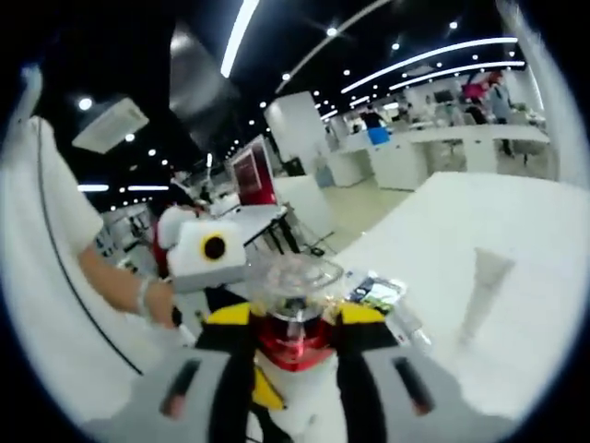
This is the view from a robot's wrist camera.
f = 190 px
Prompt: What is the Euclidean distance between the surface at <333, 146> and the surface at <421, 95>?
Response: Measured in 3D, the distance from the surface at <333, 146> to the surface at <421, 95> is 3.352 metres.

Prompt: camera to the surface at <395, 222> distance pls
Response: Measured from the camera, the surface at <395, 222> is 0.619 metres away.

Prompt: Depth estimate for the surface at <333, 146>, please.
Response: The surface at <333, 146> has a depth from the camera of 3.935 metres.

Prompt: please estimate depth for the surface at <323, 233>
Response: Relative to the camera, the surface at <323, 233> sits at a depth of 2.287 metres.

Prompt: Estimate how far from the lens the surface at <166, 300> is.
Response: The camera is separated from the surface at <166, 300> by 0.162 metres.

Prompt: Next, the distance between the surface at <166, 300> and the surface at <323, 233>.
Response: distance from the surface at <166, 300> to the surface at <323, 233> is roughly 2.177 metres

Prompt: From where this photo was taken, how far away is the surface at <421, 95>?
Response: The distance from the camera to the surface at <421, 95> is 3.736 metres.

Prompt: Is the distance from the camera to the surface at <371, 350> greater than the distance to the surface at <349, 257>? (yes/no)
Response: no

